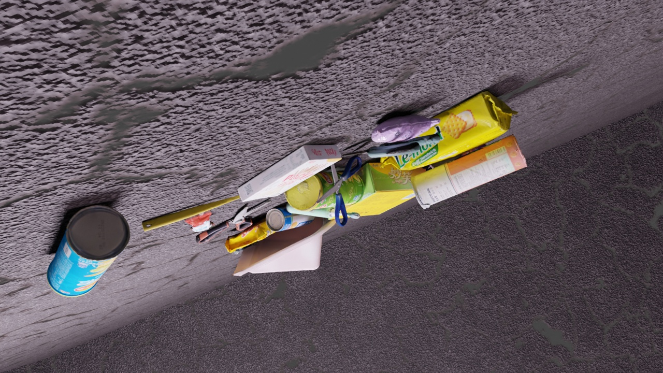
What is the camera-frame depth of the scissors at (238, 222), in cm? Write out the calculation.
Edge pixels: (199, 243), (269, 199)
Real size across the view ≈ 17.7 cm
Size in pixels = √((269 - 199)² + (243 - 199)²) = 83 px
Focal length ≈ 480 px
Distance from the camera = focal length × real size / size in pixels = 480 × 17.7 / 83 = 102.4 cm
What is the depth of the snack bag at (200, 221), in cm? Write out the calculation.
Edge pixels: (185, 222), (211, 212)
Real size across the view ≈ 4.9 cm
Size in pixels = √((211 - 185)² + (222 - 212)²) = 28 px
Distance from the camera = focal length × real size / size in pixels = 480 × 4.9 / 28 = 84.0 cm
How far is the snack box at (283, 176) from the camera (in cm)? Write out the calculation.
Edge pixels: (241, 199), (335, 145)
Real size across the view ≈ 17.3 cm
Size in pixels = √((335 - 241)² + (199 - 145)²) = 108 px
Distance from the camera = focal length × real size / size in pixels = 480 × 17.3 / 108 = 76.9 cm
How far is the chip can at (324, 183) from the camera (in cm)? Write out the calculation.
Edge pixels: (284, 194), (364, 184)
Real size across the view ≈ 15.2 cm
Size in pixels = √((364 - 284)² + (194 - 184)²) = 81 px
Distance from the camera = focal length × real size / size in pixels = 480 × 15.2 / 81 = 90.1 cm
